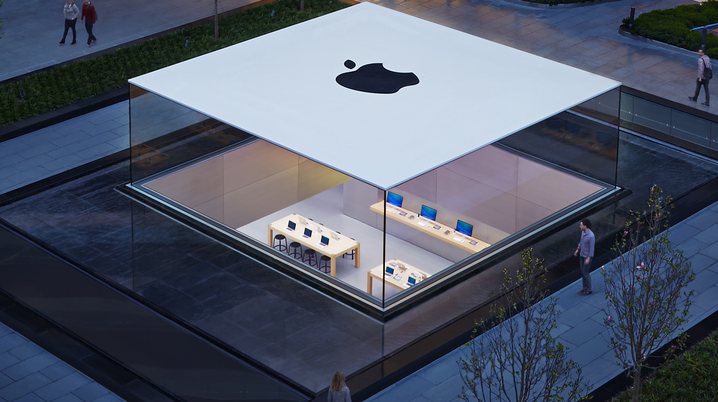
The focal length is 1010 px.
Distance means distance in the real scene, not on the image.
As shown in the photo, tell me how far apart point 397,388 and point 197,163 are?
7.58 m

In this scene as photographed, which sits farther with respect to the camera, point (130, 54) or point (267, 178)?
point (130, 54)

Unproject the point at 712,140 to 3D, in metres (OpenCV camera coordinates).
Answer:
(7.69, -1.32, 21.97)

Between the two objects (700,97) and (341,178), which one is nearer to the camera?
(341,178)

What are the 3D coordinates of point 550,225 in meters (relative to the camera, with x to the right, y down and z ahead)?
(3.70, 0.47, 19.46)

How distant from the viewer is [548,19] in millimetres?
28770

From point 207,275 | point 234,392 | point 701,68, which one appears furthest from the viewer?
point 701,68

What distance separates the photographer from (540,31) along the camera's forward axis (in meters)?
27.9

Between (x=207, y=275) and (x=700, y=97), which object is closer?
(x=207, y=275)

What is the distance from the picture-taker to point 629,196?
20.4m

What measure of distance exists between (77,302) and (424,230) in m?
6.25

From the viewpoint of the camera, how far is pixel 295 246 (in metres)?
18.6

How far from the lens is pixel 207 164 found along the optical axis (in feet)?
66.3

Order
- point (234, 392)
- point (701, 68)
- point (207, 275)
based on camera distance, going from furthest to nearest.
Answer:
point (701, 68)
point (207, 275)
point (234, 392)

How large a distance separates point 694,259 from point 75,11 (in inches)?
658

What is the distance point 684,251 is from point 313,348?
7.17 meters

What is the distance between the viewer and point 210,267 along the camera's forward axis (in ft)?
59.7

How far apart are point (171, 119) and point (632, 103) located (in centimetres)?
1047

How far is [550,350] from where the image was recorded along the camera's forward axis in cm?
1121

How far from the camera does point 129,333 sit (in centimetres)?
1634

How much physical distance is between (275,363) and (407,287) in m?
2.93

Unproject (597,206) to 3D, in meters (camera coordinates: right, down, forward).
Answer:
(4.74, 0.11, 20.11)

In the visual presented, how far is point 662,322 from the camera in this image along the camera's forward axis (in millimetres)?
11759
